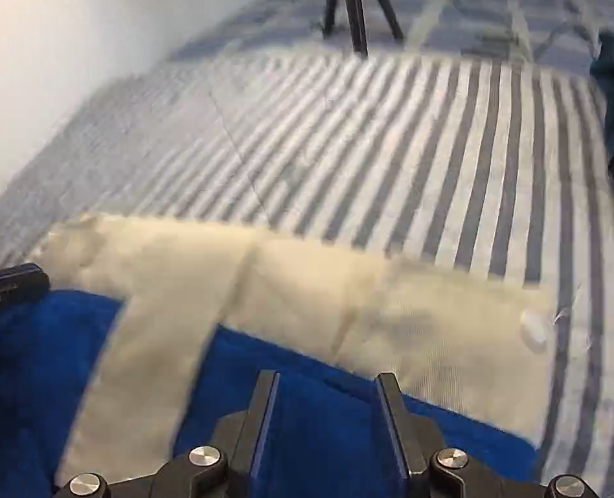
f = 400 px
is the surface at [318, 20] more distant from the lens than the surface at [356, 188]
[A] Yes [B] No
[A] Yes
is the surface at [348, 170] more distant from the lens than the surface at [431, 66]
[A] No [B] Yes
[A] No
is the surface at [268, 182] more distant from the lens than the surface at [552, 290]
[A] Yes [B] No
[A] Yes
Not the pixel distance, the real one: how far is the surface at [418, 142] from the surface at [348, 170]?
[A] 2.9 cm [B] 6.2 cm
[B] 6.2 cm
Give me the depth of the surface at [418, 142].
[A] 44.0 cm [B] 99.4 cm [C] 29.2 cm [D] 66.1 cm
[C] 29.2 cm
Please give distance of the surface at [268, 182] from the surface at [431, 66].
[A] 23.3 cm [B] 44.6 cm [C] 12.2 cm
[A] 23.3 cm
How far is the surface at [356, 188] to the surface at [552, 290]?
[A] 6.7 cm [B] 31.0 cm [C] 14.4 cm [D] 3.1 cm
[C] 14.4 cm
